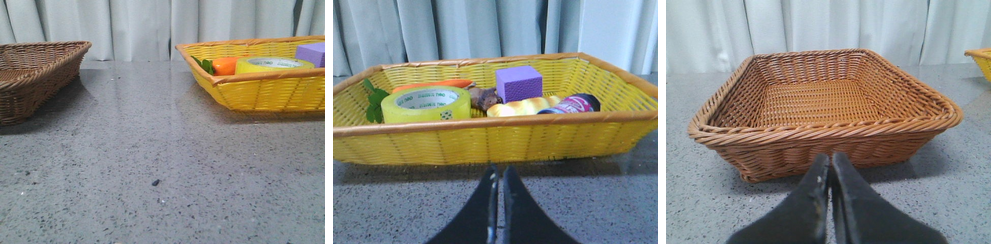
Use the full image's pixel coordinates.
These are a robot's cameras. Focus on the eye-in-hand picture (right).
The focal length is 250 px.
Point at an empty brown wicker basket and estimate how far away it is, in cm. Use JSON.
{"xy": [819, 129], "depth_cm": 19.9}
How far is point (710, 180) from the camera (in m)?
0.25
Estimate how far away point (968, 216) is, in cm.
20.3
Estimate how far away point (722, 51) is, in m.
0.63
